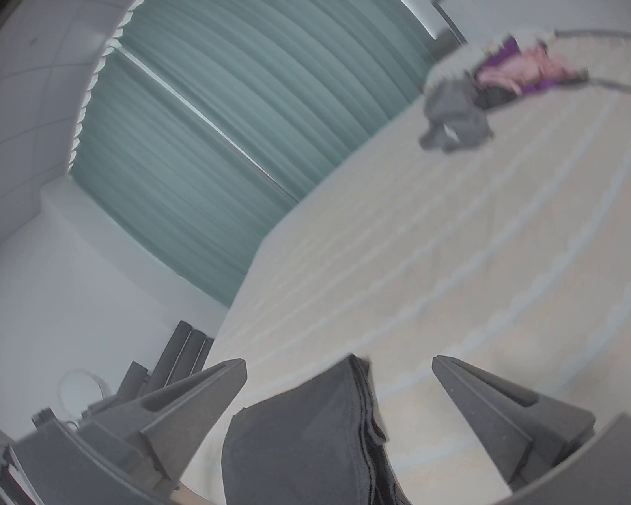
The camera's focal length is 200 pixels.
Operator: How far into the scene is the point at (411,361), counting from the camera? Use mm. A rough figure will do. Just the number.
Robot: 188
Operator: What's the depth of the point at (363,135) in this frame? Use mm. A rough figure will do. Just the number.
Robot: 1411
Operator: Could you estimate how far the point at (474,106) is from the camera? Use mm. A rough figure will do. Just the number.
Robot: 317
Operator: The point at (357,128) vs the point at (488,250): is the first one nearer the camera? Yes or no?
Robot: no
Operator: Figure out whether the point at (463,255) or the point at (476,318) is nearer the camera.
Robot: point at (476,318)
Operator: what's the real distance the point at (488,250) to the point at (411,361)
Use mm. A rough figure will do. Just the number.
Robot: 156
